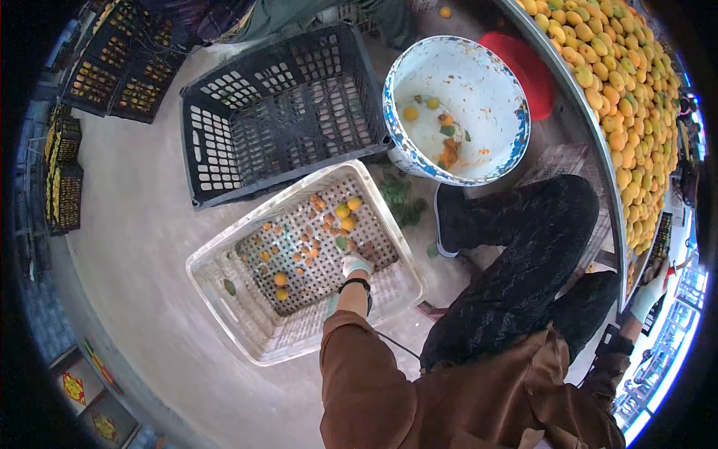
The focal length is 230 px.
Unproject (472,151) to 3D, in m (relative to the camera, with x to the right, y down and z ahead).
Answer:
(0.317, -0.182, 0.602)

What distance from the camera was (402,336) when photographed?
0.786 meters

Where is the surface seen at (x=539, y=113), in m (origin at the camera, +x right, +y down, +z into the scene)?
(0.718, -0.408, 0.670)

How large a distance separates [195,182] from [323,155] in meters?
0.389

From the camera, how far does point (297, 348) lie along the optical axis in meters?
0.505

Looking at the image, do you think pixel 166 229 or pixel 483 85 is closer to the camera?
pixel 483 85

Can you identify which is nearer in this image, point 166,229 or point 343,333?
point 343,333

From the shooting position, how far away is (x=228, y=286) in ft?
1.853

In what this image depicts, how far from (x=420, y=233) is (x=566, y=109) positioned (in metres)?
0.915

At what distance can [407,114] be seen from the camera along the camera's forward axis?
2.183 feet

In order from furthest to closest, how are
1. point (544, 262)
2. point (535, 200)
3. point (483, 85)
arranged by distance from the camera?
1. point (483, 85)
2. point (535, 200)
3. point (544, 262)

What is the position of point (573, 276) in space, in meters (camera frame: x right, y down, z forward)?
(0.692, 0.208, 0.497)

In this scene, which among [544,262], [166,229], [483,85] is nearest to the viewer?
[544,262]

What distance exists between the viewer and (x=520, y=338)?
29.2cm

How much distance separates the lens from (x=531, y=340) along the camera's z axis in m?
0.281

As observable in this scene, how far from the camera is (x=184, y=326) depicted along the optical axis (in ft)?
2.432

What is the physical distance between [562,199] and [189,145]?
2.562 ft

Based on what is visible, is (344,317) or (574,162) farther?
(574,162)

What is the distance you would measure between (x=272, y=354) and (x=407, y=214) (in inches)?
23.04

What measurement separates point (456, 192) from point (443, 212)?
73 mm

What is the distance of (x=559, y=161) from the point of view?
0.571m

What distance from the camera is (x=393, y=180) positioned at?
0.705m

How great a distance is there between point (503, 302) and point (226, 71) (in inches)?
30.42
